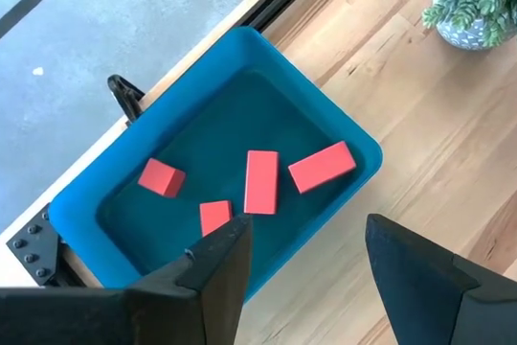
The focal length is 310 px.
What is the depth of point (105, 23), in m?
1.31
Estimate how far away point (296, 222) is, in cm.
32.5
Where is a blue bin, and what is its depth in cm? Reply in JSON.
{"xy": [304, 83], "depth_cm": 28.4}
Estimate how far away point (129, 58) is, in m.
1.28
